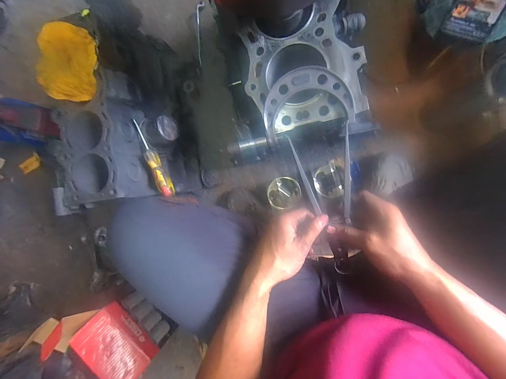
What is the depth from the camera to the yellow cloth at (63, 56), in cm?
48.1
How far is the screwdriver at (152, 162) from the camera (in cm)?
53.3
